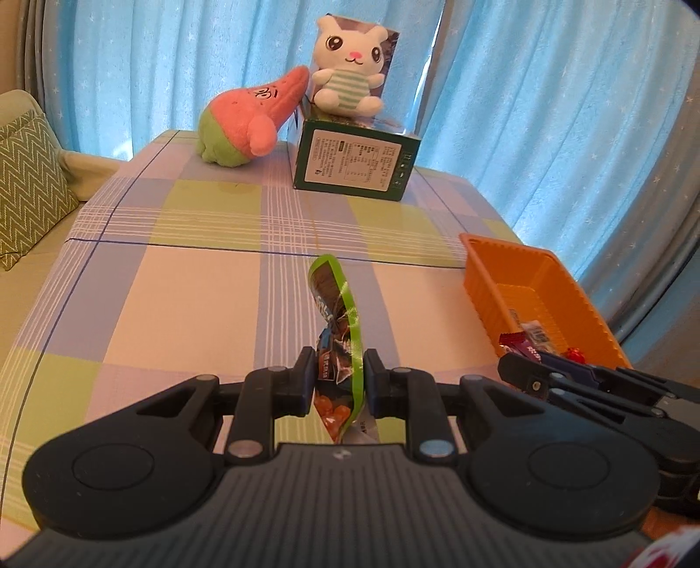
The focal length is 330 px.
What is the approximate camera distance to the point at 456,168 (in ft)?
2.855

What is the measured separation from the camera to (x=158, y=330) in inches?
11.17

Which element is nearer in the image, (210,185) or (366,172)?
(210,185)

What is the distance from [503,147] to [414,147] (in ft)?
1.492

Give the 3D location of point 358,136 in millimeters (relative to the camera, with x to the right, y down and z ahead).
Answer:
(27, -230, 503)

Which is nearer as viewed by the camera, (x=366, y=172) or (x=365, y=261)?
(x=365, y=261)

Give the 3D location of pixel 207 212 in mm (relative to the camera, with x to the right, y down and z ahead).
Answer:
(-194, -92, 440)

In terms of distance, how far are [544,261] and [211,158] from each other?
616 millimetres

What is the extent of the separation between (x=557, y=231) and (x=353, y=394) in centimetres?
108.6

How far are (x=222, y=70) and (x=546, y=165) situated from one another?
952 millimetres

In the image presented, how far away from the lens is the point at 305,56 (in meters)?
0.717

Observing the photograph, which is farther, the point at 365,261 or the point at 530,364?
the point at 365,261

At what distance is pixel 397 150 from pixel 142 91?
869 millimetres

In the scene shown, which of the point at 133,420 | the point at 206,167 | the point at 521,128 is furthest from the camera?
the point at 521,128

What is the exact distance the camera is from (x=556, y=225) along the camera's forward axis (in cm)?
90.7

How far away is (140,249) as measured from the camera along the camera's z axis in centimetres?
35.5

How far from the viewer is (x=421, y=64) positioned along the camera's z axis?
0.648 metres

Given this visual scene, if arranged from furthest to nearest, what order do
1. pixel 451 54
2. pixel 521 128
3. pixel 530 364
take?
pixel 521 128
pixel 451 54
pixel 530 364

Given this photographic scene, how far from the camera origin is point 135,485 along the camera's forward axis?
42mm

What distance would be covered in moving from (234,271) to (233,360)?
120mm

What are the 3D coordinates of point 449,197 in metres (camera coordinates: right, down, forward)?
(0.239, -0.175, 0.688)

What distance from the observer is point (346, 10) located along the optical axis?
624 millimetres

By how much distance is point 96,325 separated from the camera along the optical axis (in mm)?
262
